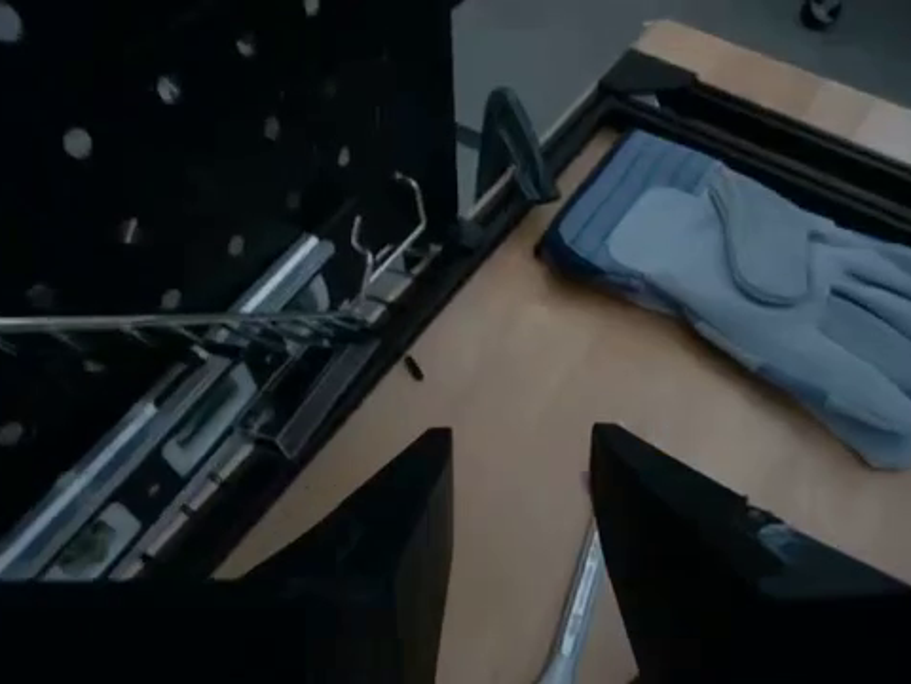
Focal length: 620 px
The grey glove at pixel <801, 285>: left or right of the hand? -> Right, as far as I can tell.
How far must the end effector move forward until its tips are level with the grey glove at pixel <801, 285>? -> Estimated 9.9 inches.
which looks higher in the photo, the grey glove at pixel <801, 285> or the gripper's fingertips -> In the photo, the grey glove at pixel <801, 285> appears higher than the gripper's fingertips.
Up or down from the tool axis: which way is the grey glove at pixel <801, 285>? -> Go down.
